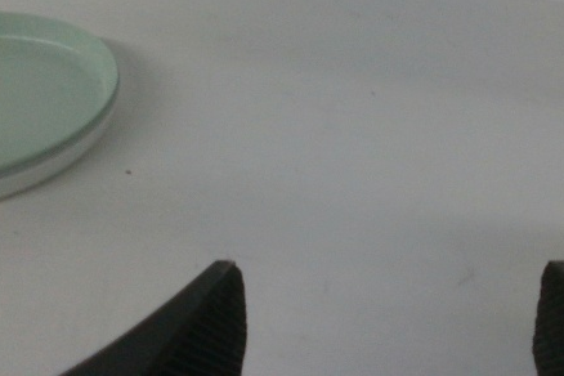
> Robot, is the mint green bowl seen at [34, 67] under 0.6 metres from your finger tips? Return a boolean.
True
